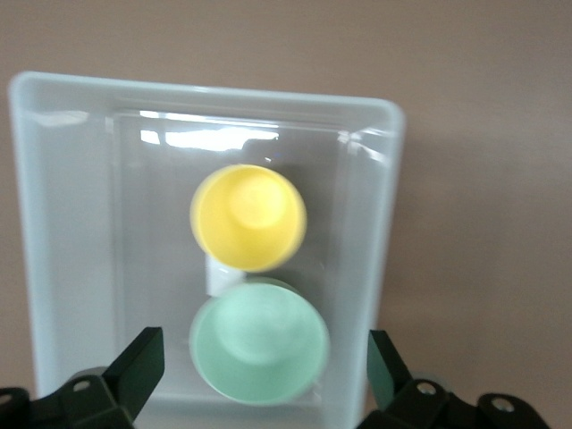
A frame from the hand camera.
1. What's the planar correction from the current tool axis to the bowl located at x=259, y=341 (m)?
Left: 0.020 m / down: 0.080 m
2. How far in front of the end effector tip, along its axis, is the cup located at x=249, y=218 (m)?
0.159 m
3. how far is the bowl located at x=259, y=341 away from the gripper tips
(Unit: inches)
7.9 in
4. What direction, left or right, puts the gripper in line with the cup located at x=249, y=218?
Left
